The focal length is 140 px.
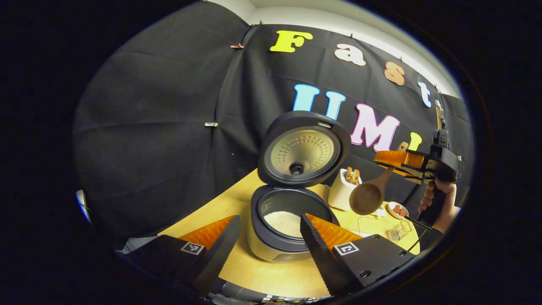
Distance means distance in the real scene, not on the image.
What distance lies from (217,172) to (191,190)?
26.8 cm

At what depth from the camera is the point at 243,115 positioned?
3.010 ft

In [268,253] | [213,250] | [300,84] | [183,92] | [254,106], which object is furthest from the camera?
[254,106]

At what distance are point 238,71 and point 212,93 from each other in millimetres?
285

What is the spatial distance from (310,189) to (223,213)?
48.5cm

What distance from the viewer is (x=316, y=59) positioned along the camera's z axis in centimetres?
66.8

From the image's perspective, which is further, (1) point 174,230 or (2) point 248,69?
(2) point 248,69

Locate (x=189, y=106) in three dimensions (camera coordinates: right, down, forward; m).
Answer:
(-0.481, -0.318, 0.645)

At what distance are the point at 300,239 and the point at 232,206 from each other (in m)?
0.32

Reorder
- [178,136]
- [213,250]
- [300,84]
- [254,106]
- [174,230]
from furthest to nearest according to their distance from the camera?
[254,106]
[300,84]
[178,136]
[174,230]
[213,250]

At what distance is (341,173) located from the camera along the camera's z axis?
0.63 m

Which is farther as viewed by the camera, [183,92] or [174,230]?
[183,92]

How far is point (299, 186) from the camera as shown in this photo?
406mm

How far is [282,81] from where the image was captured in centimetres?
79.1

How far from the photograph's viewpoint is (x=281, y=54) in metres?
0.73

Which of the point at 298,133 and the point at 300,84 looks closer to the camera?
the point at 298,133

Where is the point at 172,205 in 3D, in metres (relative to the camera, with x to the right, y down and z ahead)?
(-0.662, 0.392, 0.675)

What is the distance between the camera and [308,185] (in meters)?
0.41

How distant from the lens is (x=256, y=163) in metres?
0.98

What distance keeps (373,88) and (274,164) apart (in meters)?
0.88

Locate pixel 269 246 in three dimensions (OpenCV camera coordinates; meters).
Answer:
(-0.003, 0.200, 0.202)

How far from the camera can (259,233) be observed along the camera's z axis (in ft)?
0.75

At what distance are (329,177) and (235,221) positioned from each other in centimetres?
84.0
